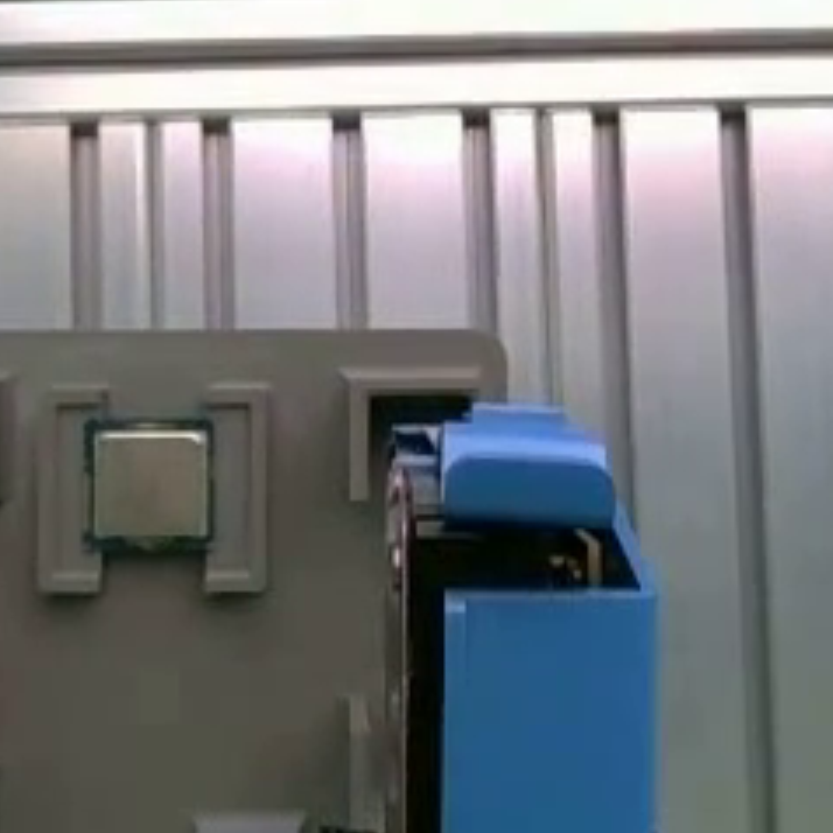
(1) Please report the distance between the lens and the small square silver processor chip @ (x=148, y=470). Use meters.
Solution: Roughly 0.389 meters
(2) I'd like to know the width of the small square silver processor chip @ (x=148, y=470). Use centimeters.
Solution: Roughly 3.3 centimeters
